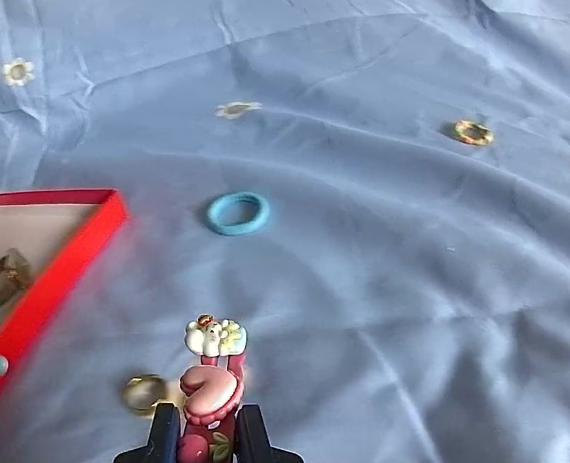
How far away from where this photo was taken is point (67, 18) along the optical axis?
475mm

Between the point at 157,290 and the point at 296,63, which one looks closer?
the point at 157,290

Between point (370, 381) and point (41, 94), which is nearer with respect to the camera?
point (370, 381)

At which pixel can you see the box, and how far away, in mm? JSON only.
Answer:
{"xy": [30, 330], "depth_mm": 229}

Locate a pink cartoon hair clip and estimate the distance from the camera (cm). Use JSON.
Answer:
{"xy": [209, 406], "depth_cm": 10.7}

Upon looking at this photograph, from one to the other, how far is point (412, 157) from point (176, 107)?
27.8cm

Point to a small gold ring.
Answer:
[470,132]

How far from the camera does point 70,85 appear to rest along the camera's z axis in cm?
48.4

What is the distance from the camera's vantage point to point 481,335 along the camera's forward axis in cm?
18.1

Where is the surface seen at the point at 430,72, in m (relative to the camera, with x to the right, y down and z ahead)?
(0.151, -0.163, 0.394)

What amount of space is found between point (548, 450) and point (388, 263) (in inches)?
4.99

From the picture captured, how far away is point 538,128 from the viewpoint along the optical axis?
319 mm

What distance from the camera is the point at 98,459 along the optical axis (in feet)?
0.521

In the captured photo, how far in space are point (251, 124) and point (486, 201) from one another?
221 mm

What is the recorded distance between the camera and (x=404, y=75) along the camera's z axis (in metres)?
0.397

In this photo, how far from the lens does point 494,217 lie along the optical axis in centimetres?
23.0

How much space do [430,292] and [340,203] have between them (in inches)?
3.24

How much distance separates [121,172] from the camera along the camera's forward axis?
14.27 inches

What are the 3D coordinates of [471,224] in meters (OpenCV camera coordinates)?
(0.107, -0.008, 0.226)

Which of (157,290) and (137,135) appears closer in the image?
(157,290)
